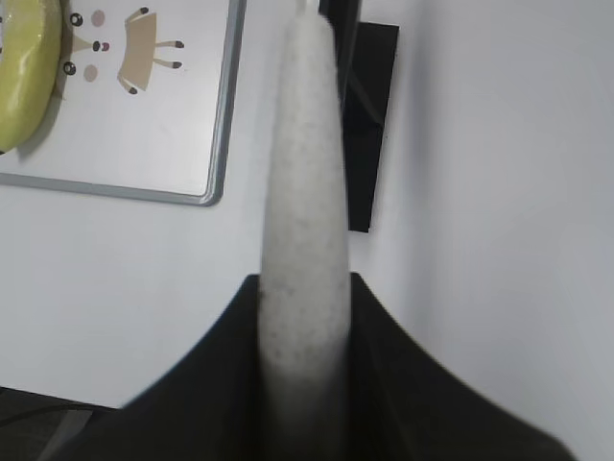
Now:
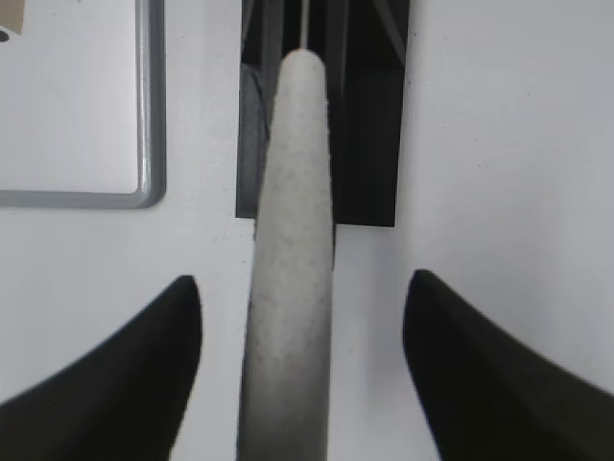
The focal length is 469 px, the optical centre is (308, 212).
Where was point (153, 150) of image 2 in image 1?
[218, 169]
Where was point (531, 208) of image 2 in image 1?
[457, 229]
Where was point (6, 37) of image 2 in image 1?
[135, 92]
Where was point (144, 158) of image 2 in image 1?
[211, 174]
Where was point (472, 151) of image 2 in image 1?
[422, 188]
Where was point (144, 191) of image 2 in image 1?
[208, 196]
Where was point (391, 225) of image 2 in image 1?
[367, 231]
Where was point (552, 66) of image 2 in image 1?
[474, 140]
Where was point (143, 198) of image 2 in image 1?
[206, 199]
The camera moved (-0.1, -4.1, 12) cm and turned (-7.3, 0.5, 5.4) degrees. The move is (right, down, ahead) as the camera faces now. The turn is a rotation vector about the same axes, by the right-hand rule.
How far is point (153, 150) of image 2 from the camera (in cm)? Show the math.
Match in image 1: (218, 169)
Lens distortion: small
With the camera's turn undone = (218, 169) rotated by (7.3, -0.5, -5.4) degrees = (205, 117)
Disparity in x = 205 - 153 = 52 px
Pixels from centre = 205 - 308 = -103 px
Depth = (focal length * move right - pixels from centre * move ahead) / disparity = (469 * (-0.1) - (-103) * 12) / 52 = (-46.9 - (-1236)) / 52 = 1189.1 / 52 = 22.9 cm
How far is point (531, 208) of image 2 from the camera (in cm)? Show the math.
Match in image 1: (457, 229)
Lens distortion: small
With the camera's turn undone = (457, 229) rotated by (7.3, -0.5, -5.4) degrees = (451, 155)
Disparity in x = 451 - 531 = -80 px
Pixels from centre = 451 - 308 = 143 px
Depth = (focal length * move right - pixels from centre * move ahead) / disparity = (469 * (-0.1) - 143 * 12) / (-80) = (-46.9 - 1716) / (-80) = -1762.9 / (-80) = 22.0 cm
